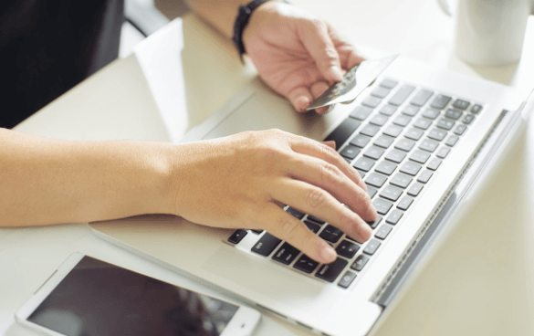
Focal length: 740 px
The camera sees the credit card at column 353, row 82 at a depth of 59 centimeters.
